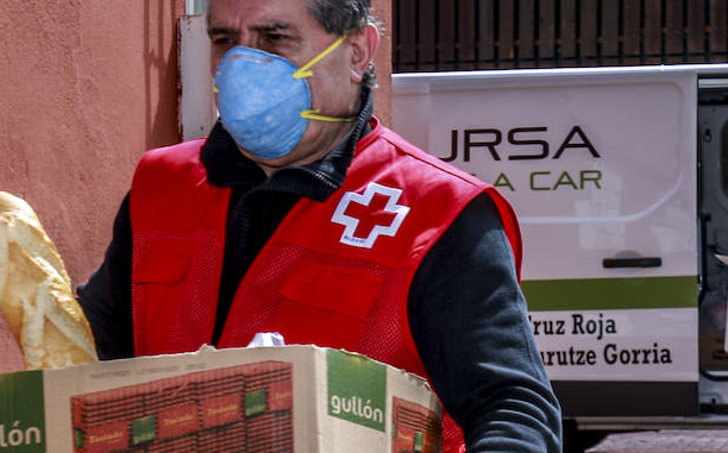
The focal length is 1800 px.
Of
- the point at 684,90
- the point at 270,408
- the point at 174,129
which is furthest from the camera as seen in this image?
the point at 684,90

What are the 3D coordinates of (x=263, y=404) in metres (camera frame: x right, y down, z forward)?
(-0.11, 0.20, 1.98)

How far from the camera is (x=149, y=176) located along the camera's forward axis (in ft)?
8.14

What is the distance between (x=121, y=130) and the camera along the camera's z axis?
19.0 ft

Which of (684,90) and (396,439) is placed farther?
(684,90)

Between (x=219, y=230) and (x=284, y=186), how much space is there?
0.35 ft

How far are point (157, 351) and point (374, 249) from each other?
0.35 metres

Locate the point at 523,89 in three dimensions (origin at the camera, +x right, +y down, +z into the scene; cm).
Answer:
(85, -73, 966)

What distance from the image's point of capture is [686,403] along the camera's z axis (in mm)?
9499

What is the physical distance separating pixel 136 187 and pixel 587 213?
23.9 feet

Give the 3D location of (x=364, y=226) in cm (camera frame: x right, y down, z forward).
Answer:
(0, 0, 227)

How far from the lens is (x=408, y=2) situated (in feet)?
51.9

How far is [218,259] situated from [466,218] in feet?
1.10

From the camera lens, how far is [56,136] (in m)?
5.30

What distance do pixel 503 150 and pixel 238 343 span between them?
7566 millimetres

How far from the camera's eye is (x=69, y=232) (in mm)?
5411

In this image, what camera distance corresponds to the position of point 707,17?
15736 millimetres

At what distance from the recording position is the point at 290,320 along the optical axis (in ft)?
7.41

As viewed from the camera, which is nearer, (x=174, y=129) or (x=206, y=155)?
(x=206, y=155)

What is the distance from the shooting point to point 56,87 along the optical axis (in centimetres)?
531

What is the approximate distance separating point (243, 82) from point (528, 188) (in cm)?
745

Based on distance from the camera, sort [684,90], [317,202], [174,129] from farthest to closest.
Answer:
1. [684,90]
2. [174,129]
3. [317,202]

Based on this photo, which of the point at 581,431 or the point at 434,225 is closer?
the point at 434,225
